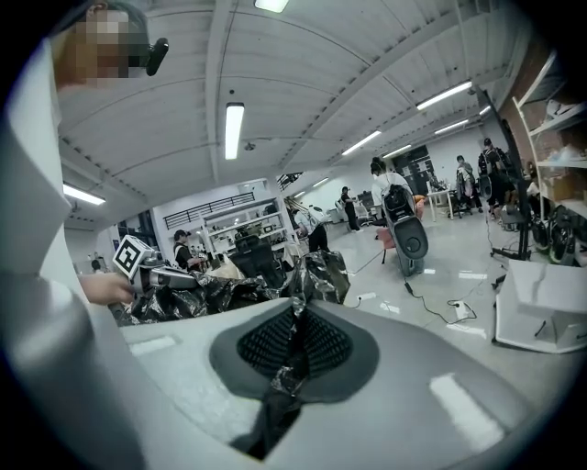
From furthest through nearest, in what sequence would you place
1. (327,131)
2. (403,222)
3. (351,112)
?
(327,131) > (351,112) > (403,222)

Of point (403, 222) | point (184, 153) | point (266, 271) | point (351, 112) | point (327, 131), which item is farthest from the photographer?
point (327, 131)

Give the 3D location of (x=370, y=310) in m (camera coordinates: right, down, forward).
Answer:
(0.804, 0.851, 1.286)

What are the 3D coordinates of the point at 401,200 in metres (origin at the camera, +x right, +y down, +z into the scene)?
(1.145, -0.345, 1.280)

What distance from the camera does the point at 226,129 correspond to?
1.476 metres

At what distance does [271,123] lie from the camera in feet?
7.046

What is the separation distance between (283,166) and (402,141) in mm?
4511

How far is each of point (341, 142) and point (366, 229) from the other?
312.3cm

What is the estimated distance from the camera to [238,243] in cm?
157.0

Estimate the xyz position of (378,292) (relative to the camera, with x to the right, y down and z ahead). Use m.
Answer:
(1.035, 0.754, 1.517)

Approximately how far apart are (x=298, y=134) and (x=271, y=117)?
0.926 metres

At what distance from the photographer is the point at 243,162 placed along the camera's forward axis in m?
3.238

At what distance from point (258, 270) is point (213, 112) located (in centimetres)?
209.9

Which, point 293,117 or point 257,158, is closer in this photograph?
point 293,117

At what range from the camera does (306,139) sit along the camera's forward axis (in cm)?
272.6

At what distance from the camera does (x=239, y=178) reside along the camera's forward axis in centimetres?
362.9

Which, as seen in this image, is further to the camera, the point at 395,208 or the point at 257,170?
the point at 257,170

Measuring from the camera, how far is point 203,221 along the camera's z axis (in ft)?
9.350

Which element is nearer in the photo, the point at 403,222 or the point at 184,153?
the point at 403,222

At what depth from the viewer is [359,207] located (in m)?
5.294

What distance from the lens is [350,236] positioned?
4.656 metres

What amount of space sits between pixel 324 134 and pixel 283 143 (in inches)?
41.54

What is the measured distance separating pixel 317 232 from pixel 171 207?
928.8cm
